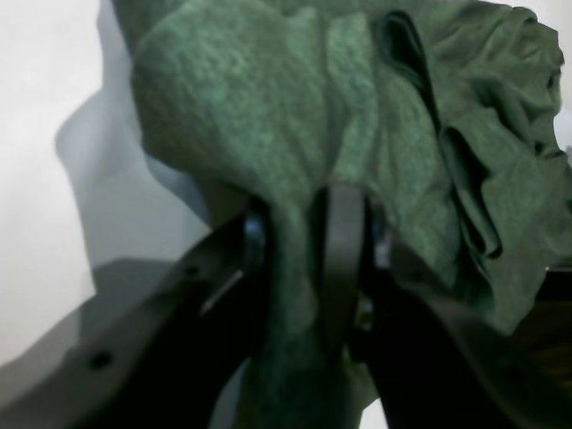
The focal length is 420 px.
For this image, determine the depth of the surface at <86, 270>. Roughly is fine. Reply in plain English. The distance from the camera to the surface at <86, 270> is 11 cm.
How far from the camera would you say the surface at <13, 106> is? Roughly is fine. Reply in plain English. The surface at <13, 106> sits 11 cm from the camera.
distance camera the surface at <140, 238>
Roughly is fine. Reply in plain English. In camera coordinates, the surface at <140, 238> has a depth of 12 cm.
Camera-to-surface at <18, 245> range? Roughly is fine. Reply in plain English. The surface at <18, 245> lies at roughly 10 cm from the camera.
Looking at this photo, what's the depth of the surface at <1, 8>? Roughly is fine. Reply in plain English. The range from the camera to the surface at <1, 8> is 11 cm.
In this picture, how far from the camera is the surface at <52, 215>? Roughly is fine. Reply in plain English. The depth of the surface at <52, 215> is 11 cm.
What's the depth of the surface at <37, 352> in this frame? Roughly is fine. Reply in plain English. From where the picture was taken, the surface at <37, 352> is about 10 cm away.
